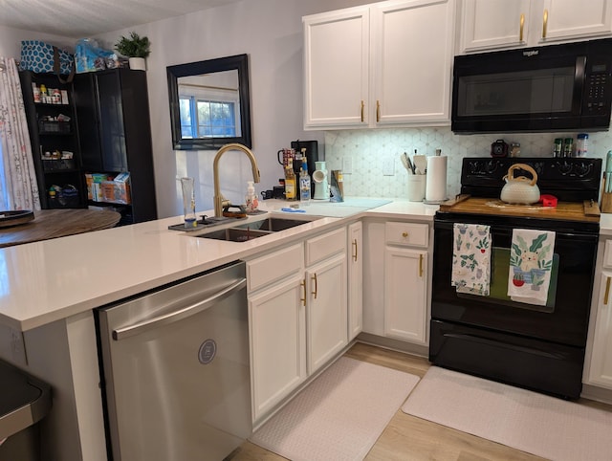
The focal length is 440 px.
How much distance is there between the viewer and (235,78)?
3713mm

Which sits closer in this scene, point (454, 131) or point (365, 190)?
point (454, 131)

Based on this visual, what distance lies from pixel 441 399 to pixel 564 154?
1.54 m

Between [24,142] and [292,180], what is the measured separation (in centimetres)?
303

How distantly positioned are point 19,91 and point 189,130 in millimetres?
1769

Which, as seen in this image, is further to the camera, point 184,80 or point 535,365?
point 184,80

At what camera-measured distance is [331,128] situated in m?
2.98

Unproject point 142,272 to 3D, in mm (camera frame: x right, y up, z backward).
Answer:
(-525, -133, -1396)

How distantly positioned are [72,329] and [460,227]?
188 centimetres

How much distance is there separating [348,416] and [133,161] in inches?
129

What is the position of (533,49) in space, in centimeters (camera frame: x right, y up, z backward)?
(119, 95, -228)

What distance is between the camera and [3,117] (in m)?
4.19

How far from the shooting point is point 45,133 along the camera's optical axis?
14.6 feet

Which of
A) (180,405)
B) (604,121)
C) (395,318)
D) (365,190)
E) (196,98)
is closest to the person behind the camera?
(180,405)

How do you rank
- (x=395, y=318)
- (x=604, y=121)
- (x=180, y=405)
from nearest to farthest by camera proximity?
(x=180, y=405), (x=604, y=121), (x=395, y=318)

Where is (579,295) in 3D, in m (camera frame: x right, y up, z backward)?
(1.33, -0.31, -2.13)

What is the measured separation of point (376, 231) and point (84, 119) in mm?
3544

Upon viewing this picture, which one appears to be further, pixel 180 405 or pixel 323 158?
pixel 323 158

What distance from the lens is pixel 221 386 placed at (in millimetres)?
1641

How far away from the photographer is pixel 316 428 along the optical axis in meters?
2.05

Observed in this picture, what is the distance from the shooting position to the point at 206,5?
3.67 m

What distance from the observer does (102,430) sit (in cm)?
127

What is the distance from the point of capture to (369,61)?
2.74m
